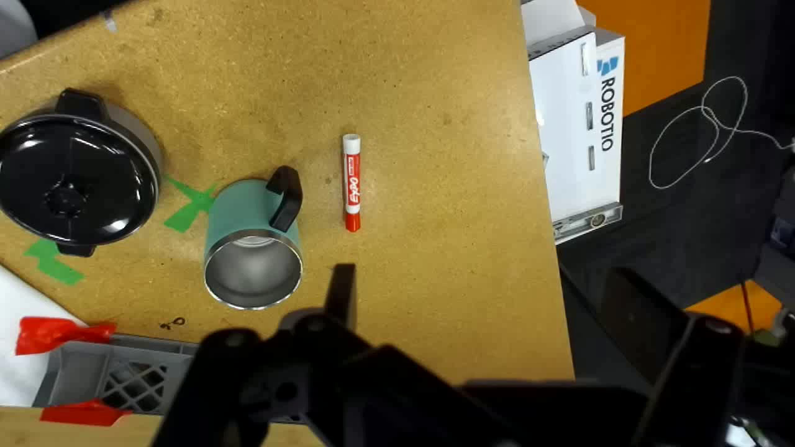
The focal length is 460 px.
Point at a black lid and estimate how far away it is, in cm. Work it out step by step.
Pixel: (80, 167)
Opposite edges: (37, 109), (119, 239)
Span in the image = sqrt((119 - 37)^2 + (239 - 109)^2) = 154 px
Actual span: about 12.1 cm
Depth = focal length * actual span / span in the image = 460 * 12.1 / 154 = 36.1 cm
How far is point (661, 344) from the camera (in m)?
0.126
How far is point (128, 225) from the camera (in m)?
0.409
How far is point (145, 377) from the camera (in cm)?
58.0
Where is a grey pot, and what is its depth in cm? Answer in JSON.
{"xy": [147, 138], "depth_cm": 42.4}
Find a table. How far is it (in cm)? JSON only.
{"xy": [448, 156], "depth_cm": 54.2}
